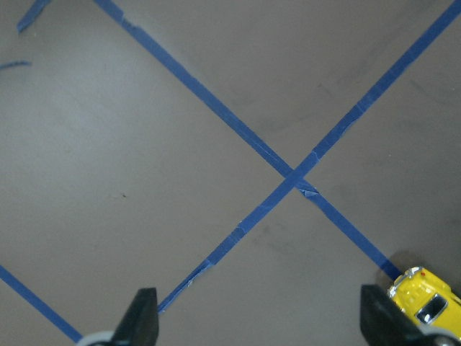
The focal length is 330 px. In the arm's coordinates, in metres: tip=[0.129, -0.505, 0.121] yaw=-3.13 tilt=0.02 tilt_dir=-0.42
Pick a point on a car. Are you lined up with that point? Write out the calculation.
Car: at (421, 295)
Going straight down, the gripper lands at: (249, 228)
Gap right in the image ~ 0.135 m
Gap up in the image ~ -0.050 m
Image right, in the arm's axes = (cos(yaw), sin(yaw)) = (cos(-3.13), sin(-3.13)) = (-1.000, -0.012)
Image up, in the arm's axes = (-sin(yaw), cos(yaw)) = (0.012, -1.000)
Move = gap right * image right + gap up * image up = 0.135 * (-1.000, -0.012) + (-0.050) * (0.012, -1.000) = (-0.136, 0.048) m
Target = tip + move = (0.129, -0.505) + (-0.136, 0.048) = (-0.007, -0.457) m
Distance to move = sqrt((-0.136)**2 + 0.048**2) = 0.144 m
Lined up (within 0.02 m)? 0.144 >= 0.02, so no
